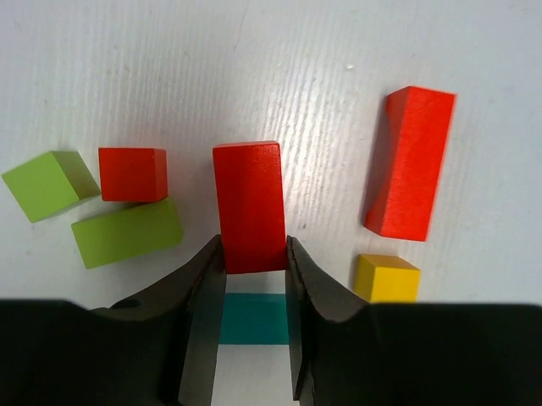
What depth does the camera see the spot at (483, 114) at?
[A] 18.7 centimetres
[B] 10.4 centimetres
A
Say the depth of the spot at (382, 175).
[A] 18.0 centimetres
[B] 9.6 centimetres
A
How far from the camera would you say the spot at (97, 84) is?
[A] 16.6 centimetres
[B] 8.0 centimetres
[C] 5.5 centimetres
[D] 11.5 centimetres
A
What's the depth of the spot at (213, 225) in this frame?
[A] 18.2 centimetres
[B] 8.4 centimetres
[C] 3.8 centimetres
A
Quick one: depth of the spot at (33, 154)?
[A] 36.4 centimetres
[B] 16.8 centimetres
B
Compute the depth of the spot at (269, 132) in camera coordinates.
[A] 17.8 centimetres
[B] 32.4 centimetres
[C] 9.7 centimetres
A
